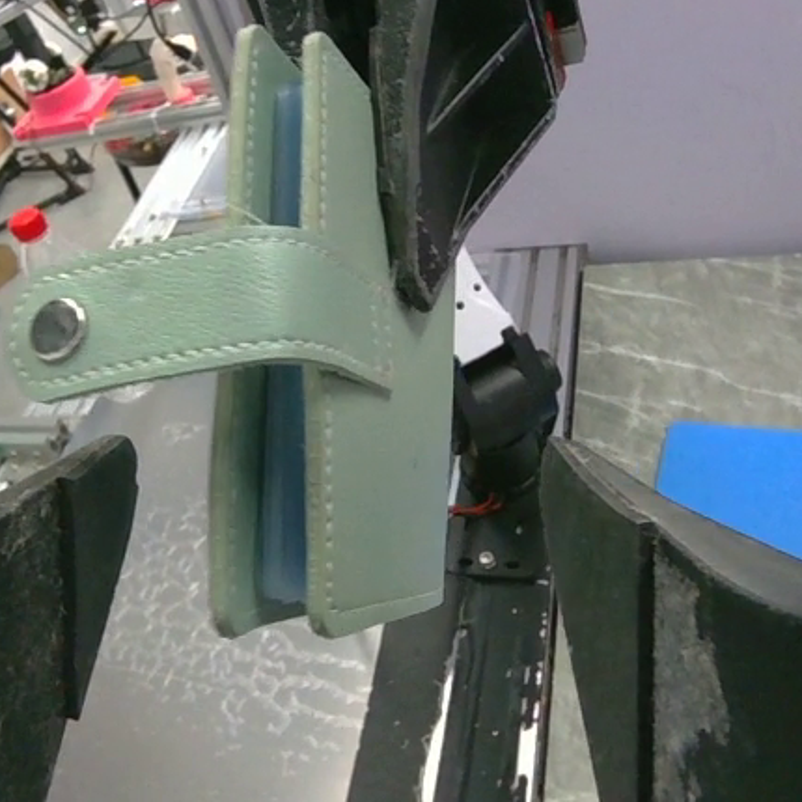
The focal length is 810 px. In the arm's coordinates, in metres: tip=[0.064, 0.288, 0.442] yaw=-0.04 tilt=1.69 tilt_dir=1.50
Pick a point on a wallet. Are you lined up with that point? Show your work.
Wallet: pixel (254, 299)
Going straight down, the gripper lands at: (339, 452)
Gap right in the picture ≈ -0.003 m
Gap up in the picture ≈ -0.003 m
Picture right, in the arm's axes = (cos(yaw), sin(yaw)) = (cos(-0.04), sin(-0.04)) = (0.999, -0.040)
Picture up, in the arm's axes = (-sin(yaw), cos(yaw)) = (0.040, 0.999)
Move = gap right × picture right + gap up × picture up = -0.003 × (0.999, -0.040) + (-0.003) × (0.040, 0.999) = (-0.003, -0.003) m
Target = tip + move = (0.064, 0.288) + (-0.003, -0.003) = (0.061, 0.285) m
Length of the move = √((-0.003)² + (-0.003)²) = 0.004 m
Lined up (within 0.02 m)? 0.004 < 0.02, so yes
